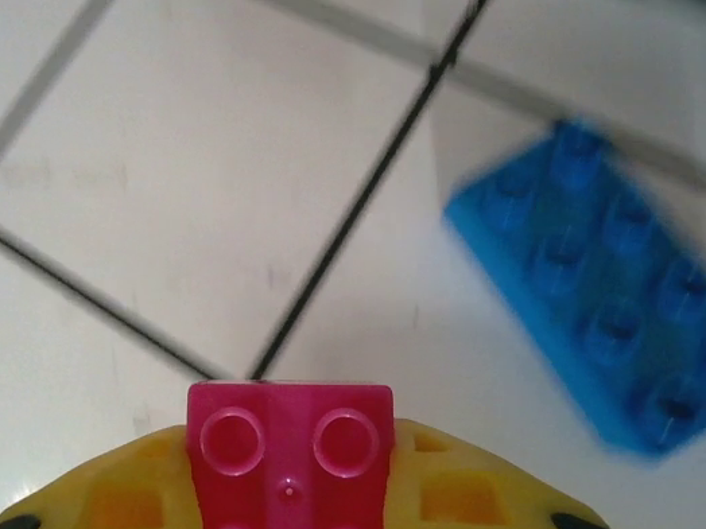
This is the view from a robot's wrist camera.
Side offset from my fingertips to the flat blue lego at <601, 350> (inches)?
Right 2.3 inches.
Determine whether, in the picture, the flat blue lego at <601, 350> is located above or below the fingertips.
Above.
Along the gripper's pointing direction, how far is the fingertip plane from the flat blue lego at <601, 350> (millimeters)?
14 millimeters.
